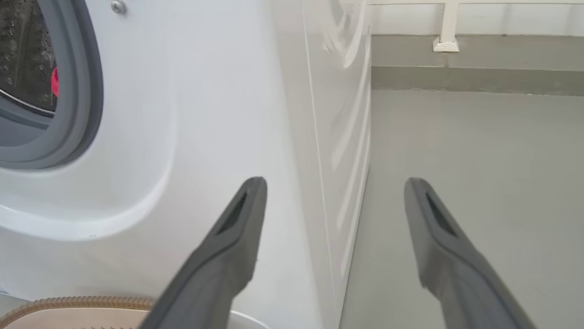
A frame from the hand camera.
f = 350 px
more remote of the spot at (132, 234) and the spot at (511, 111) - the spot at (511, 111)
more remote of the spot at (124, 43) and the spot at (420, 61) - the spot at (420, 61)
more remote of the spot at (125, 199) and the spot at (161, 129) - the spot at (125, 199)
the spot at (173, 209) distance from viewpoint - 0.27 m
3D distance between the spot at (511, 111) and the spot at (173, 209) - 0.79 m
